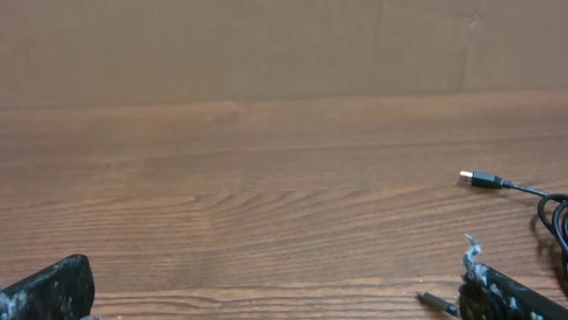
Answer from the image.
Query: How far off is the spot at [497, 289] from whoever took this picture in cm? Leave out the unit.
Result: 8.2
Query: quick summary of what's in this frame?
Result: A brown wood-grain surface with a black USB-type cable at the right, a plain brown backdrop behind, and dark gripper fingers at the bottom corners.
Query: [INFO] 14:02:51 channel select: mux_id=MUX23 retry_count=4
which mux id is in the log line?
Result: MUX23
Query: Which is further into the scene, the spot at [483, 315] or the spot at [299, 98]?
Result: spot at [299, 98]
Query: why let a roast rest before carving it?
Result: Resting lets the juices redistribute so less runs out when you cut it.
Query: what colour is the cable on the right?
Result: Black
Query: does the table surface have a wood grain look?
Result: Yes, it does
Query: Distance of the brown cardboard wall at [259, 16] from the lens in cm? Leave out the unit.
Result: 55.6
